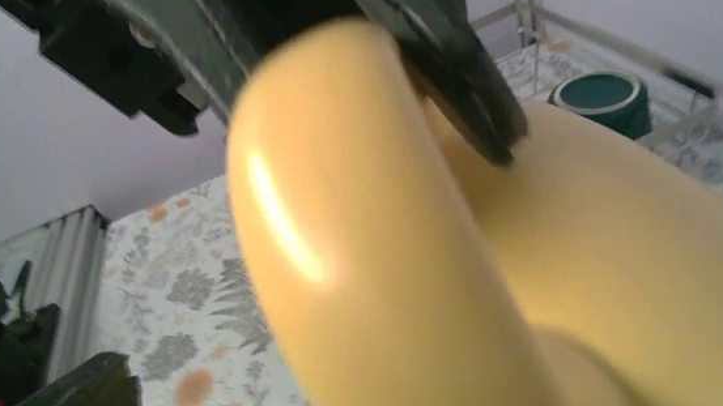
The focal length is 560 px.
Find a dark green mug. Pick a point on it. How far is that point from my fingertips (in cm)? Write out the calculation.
Where the fingertips would meet: at (343, 382), depth ≈ 9.5 cm
Dark green mug: at (596, 97), depth ≈ 48.5 cm
Ahead = object depth - fingertip depth = 48.5 - 9.5 = 39.0 cm
Right of the fingertips ≈ 22.8 cm
Down from the fingertips ≈ -10.8 cm
Total distance = √(ahead² + right² + down²) = √(39.0² + 22.8² + (-10.8)²) = 46.4 cm
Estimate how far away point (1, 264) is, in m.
0.816
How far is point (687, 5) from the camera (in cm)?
54.3
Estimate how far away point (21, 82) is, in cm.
74.7
